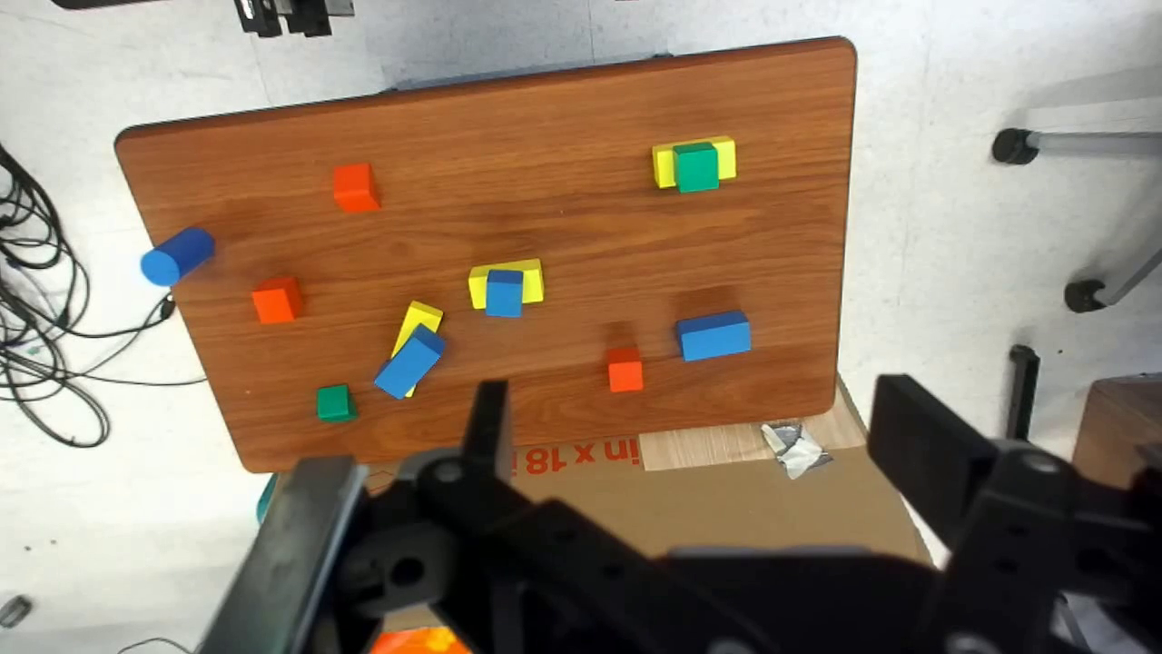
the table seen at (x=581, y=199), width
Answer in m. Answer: The table seen at (x=581, y=199): about 0.339 m.
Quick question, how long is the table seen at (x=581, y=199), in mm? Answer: 586 mm, roughly.
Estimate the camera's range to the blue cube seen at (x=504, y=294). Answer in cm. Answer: 52.0 cm.
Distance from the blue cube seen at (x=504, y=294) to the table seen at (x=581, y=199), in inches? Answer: I'd say 4.2 in.
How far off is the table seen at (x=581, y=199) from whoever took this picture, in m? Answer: Maybe 0.555 m.
